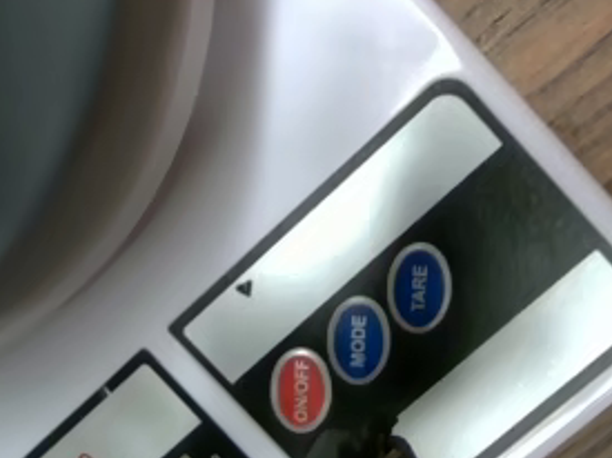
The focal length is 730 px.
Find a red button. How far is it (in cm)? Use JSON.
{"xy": [303, 374], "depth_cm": 13.0}
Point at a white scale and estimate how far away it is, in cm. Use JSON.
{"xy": [381, 259], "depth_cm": 12.6}
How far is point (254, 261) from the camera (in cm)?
12.8
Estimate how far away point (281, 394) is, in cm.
13.1
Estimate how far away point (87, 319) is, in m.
0.132
